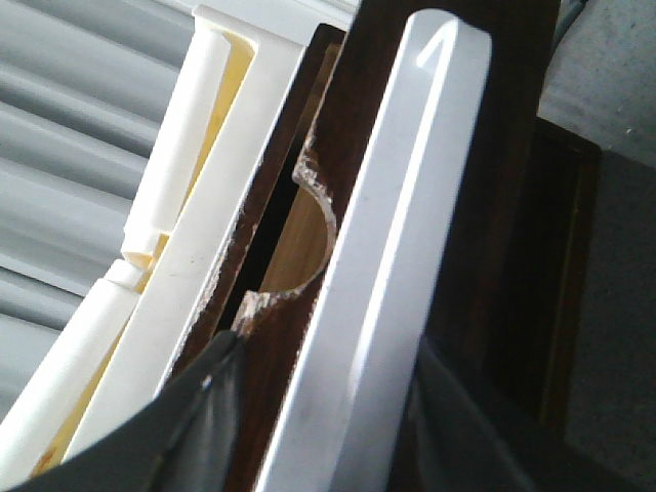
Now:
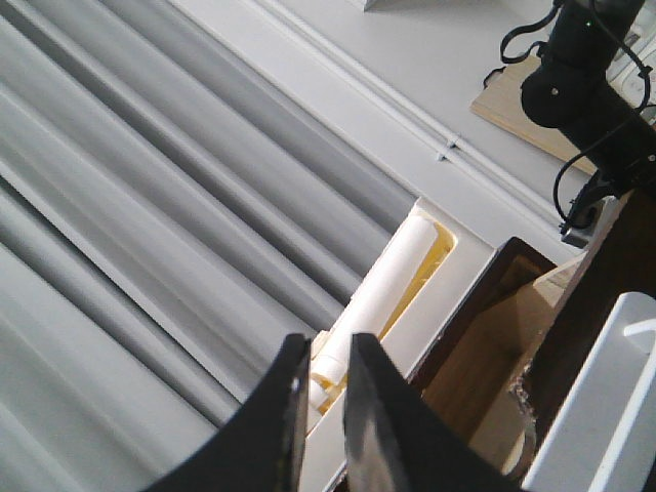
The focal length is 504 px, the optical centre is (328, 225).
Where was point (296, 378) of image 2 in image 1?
on the gripper
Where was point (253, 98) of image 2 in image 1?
out of view
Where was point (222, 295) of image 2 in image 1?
[77, 215]
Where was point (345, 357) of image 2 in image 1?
[158, 219]
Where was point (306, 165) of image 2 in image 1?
[125, 41]
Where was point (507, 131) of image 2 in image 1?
out of view
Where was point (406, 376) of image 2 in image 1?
[232, 221]
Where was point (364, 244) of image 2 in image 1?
hidden
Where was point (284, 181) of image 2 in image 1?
[104, 68]
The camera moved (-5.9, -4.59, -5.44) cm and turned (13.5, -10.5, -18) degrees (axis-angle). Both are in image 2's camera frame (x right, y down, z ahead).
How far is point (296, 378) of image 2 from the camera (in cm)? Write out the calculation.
In image 1: it moves with the camera, so can't triangulate
Estimated depth ≈ 8.9 cm
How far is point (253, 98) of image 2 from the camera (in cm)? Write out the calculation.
In image 1: out of view, so can't triangulate
Estimated depth ≈ 113.3 cm
